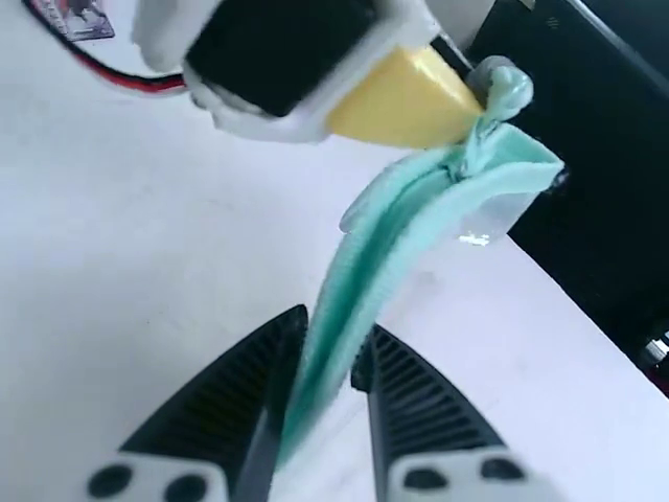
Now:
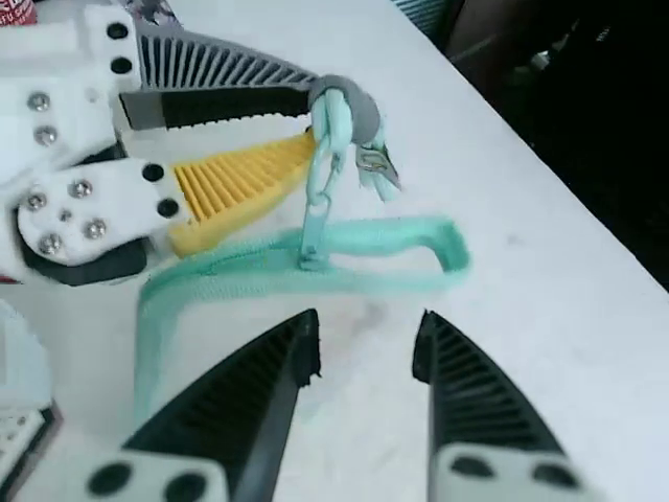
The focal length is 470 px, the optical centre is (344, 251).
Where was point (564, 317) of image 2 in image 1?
[528, 341]
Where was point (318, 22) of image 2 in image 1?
hidden
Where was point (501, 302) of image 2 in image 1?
[466, 321]
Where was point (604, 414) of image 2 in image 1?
[579, 443]
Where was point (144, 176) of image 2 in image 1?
moved
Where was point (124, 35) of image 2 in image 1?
moved
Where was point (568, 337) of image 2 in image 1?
[534, 361]
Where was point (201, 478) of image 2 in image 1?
on the gripper
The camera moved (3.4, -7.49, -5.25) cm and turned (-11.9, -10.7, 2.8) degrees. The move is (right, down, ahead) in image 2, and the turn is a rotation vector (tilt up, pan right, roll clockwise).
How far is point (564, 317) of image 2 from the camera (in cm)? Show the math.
In image 1: (528, 341)
Lens distortion: small
Corrected for the turn = (528, 341) rotated by (11.9, 10.7, -2.8) degrees = (637, 234)
Parallax in y = 234 - 317 = -83 px
Pixels from centre = 234 - 251 = -17 px
Depth = (focal length * move down - pixels from centre * move ahead) / parallax = (470 * (-7.49) - (-17) * (-5.25)) / (-83) = (-3520.3 - 89.25) / (-83) = -3609.55 / (-83) = 43.5 cm
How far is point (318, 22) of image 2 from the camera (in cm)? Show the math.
In image 1: hidden, so can't triangulate
Estimated depth ~ 52.3 cm
